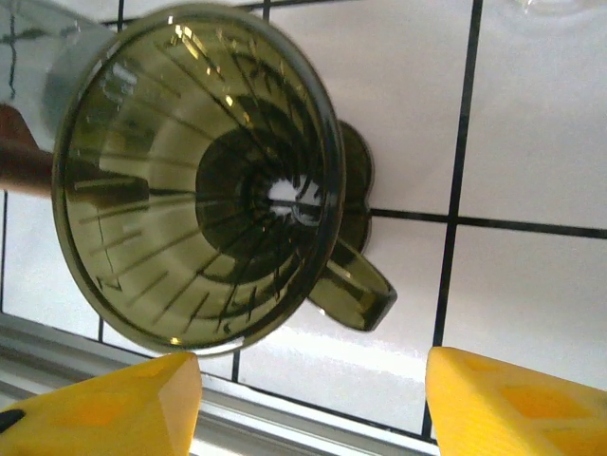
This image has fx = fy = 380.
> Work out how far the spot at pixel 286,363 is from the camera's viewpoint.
about 0.190 m
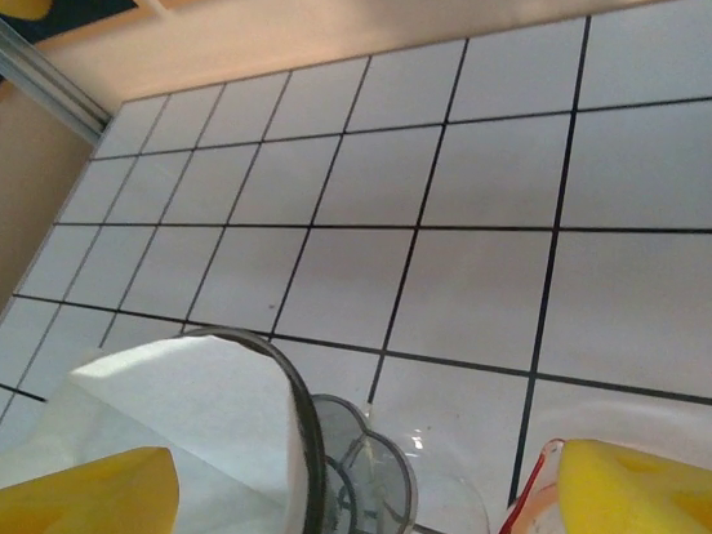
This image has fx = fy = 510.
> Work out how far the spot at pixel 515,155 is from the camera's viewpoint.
about 0.378 m
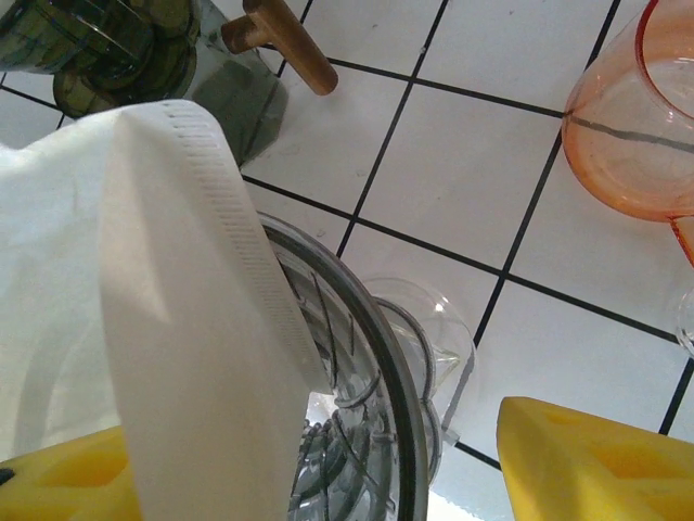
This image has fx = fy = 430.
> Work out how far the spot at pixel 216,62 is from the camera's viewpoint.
about 0.238 m
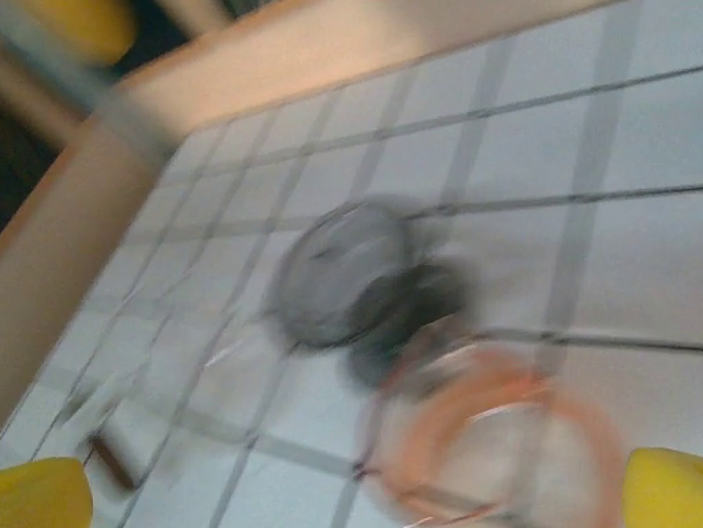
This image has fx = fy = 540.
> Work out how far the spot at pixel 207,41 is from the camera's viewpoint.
about 0.642 m
